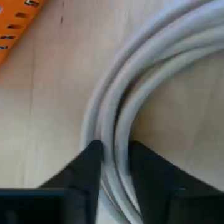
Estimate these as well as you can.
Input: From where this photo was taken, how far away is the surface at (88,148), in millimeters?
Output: Approx. 93 mm
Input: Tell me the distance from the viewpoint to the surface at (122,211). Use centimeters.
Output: Approx. 11.2 cm
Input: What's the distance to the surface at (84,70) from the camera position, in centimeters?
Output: Approx. 9.9 cm
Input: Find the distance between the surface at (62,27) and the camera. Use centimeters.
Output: Approx. 9.9 cm
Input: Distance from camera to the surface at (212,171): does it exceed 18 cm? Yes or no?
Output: No
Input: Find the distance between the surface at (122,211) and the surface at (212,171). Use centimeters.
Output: Approx. 5.1 cm
